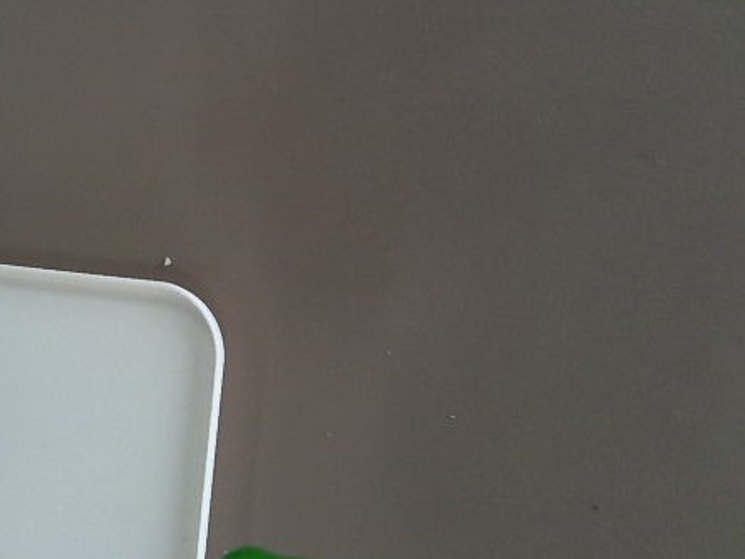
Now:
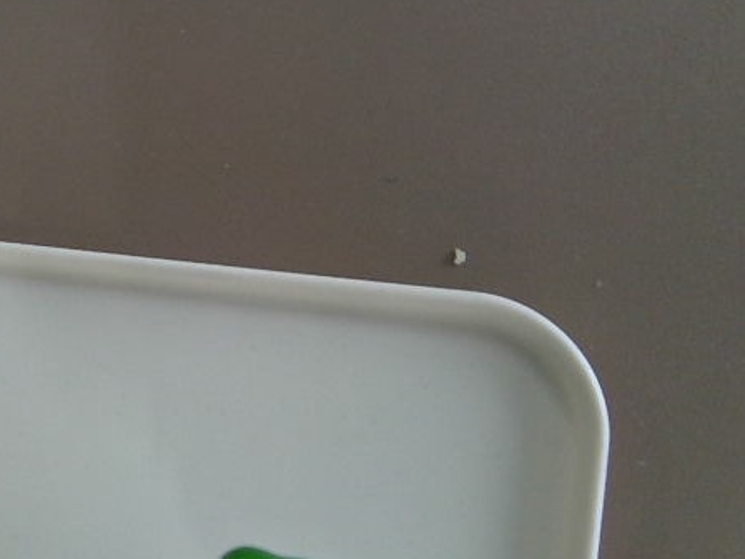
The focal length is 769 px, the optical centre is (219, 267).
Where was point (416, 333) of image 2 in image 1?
[144, 305]
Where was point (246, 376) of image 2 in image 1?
[62, 331]
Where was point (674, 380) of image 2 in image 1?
[267, 329]
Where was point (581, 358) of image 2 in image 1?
[212, 317]
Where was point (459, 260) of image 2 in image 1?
[167, 263]
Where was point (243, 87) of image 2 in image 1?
[61, 164]
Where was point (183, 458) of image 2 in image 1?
[31, 378]
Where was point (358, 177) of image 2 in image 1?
[118, 216]
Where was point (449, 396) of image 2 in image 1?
[160, 340]
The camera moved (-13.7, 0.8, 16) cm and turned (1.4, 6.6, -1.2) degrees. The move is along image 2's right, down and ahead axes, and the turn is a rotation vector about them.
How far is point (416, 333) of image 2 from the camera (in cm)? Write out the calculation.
Same point in image 1: (144, 305)
Lens distortion: small
Corrected for the turn = (144, 305) rotated by (-1.4, -6.6, 1.2) degrees = (52, 322)
Parallax in x = 52 - 416 = -364 px
Pixels from centre = 52 - 219 = -167 px
Depth = (focal length · move right - pixels from centre · move ahead) / parallax = (769 · (-13.7) - (-167) · 16) / (-364) = (-10535.3 - (-2672)) / (-364) = -7863.3 / (-364) = 21.6 cm
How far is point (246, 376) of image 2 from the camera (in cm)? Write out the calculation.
Same point in image 1: (62, 331)
Lens distortion: small
Corrected for the turn = (62, 331) rotated by (-1.4, -6.6, 1.2) degrees = (-35, 348)
Parallax in x = -35 - 246 = -281 px
Pixels from centre = -35 - 219 = -254 px
Depth = (focal length · move right - pixels from centre · move ahead) / parallax = (769 · (-13.7) - (-254) · 16) / (-281) = (-10535.3 - (-4064)) / (-281) = -6471.3 / (-281) = 23.0 cm
